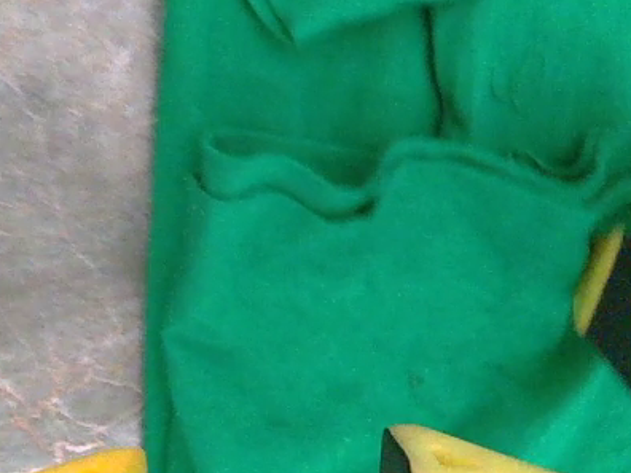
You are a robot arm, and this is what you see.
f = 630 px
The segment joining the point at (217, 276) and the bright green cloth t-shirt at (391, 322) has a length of 0.063 metres.
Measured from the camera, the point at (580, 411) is 0.235 metres away.
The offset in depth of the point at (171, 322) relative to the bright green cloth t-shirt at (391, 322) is -0.034 metres.
